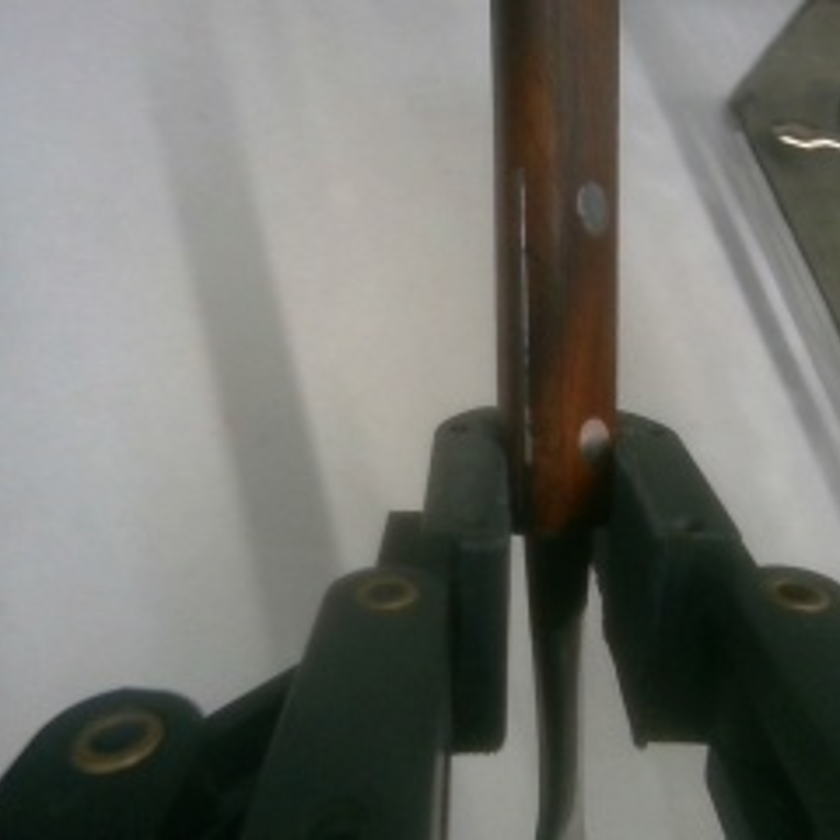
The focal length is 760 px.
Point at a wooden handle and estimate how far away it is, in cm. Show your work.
Position in the image: (551, 299)
Edge pixels: (498, 267), (614, 267)
Apparent size = 614 - 498 = 116 px
Real size ≈ 1.3 cm
Depth = focal length * real size / apparent size = 760 * 1.3 / 116 = 8.5 cm
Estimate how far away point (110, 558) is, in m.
0.134
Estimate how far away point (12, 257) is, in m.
0.148
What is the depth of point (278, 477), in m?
0.149
